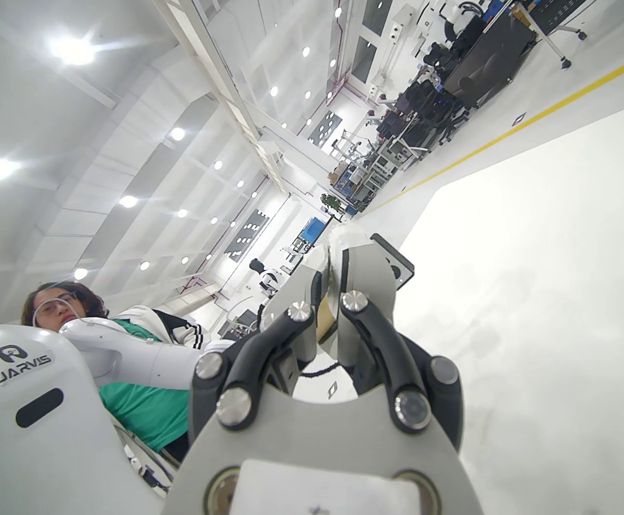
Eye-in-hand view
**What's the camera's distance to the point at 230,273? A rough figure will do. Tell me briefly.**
The point at 230,273 lies at roughly 677 cm from the camera.

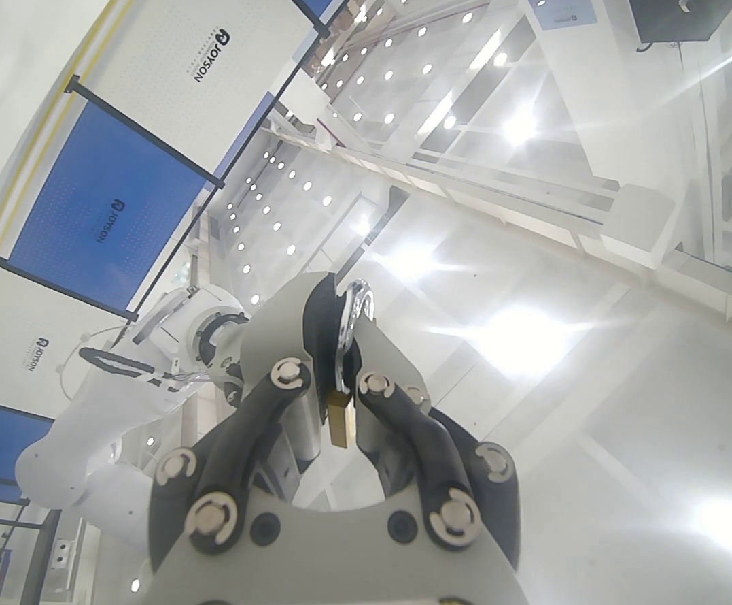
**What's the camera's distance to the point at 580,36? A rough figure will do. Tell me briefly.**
The point at 580,36 lies at roughly 281 cm from the camera.

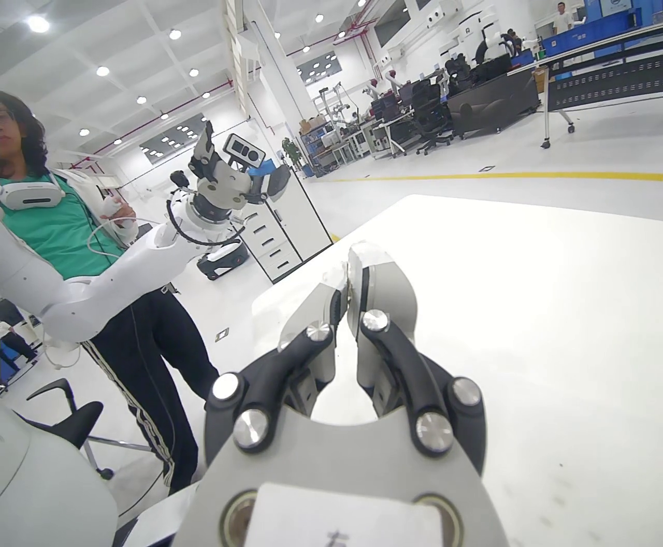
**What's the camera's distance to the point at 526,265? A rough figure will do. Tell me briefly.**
The point at 526,265 lies at roughly 34 cm from the camera.

